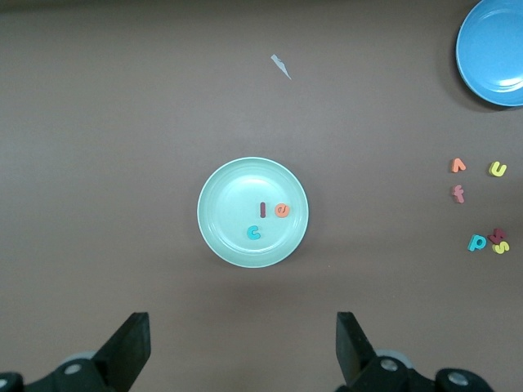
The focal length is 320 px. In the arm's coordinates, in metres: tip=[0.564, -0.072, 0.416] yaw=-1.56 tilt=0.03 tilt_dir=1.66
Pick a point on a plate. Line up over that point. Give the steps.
Plate: at (253, 207)
Spot straight below the gripper: (266, 213)
Gap right in the image ≈ -0.023 m
Gap up in the image ≈ 0.010 m
Image right, in the arm's axes = (cos(yaw), sin(yaw)) = (cos(-1.56), sin(-1.56)) = (0.011, -1.000)
Image up, in the arm's axes = (-sin(yaw), cos(yaw)) = (1.000, 0.011)
Move = gap right × image right + gap up × image up = -0.023 × (0.011, -1.000) + 0.010 × (1.000, 0.011) = (0.010, 0.023) m
Target = tip + move = (0.564, -0.072) + (0.010, 0.023) = (0.574, -0.049) m
Distance to move = √(0.010² + 0.023²) = 0.025 m
Lined up already (within 0.02 m)? 0.025 ≥ 0.02, so no
